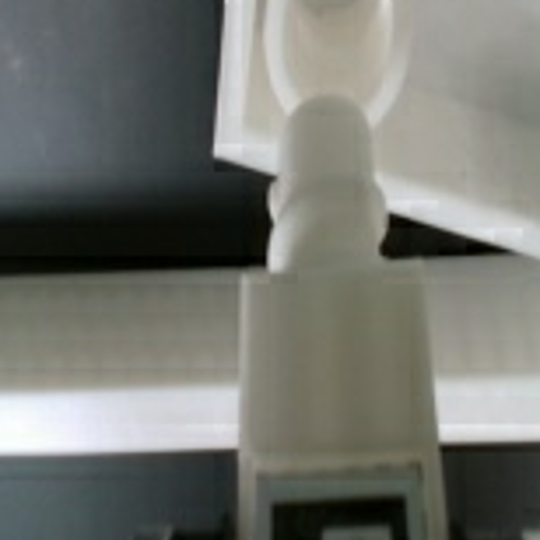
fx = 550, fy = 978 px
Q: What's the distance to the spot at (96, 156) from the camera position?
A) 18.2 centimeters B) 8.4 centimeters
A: A
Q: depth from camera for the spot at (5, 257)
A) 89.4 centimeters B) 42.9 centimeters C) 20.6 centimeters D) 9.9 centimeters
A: C
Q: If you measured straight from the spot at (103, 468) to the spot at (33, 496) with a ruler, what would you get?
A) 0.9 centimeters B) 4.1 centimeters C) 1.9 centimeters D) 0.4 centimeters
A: B
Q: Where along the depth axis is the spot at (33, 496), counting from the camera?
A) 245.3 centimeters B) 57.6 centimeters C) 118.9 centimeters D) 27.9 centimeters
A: D
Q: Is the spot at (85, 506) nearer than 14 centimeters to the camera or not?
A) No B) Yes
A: A
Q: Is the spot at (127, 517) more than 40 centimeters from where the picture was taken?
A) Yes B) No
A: B
